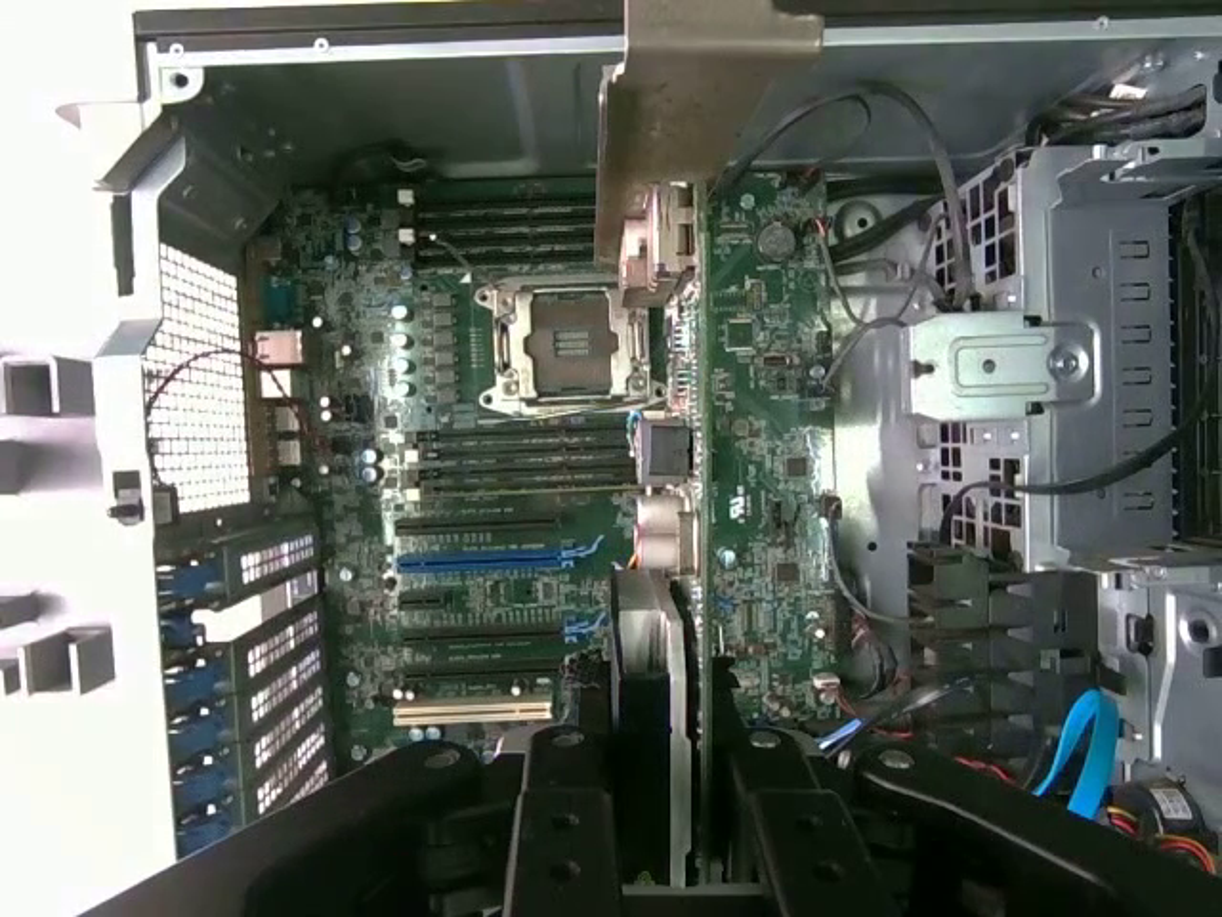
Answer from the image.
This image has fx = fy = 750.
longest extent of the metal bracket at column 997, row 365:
8.6 centimetres
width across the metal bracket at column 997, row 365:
4.8 centimetres
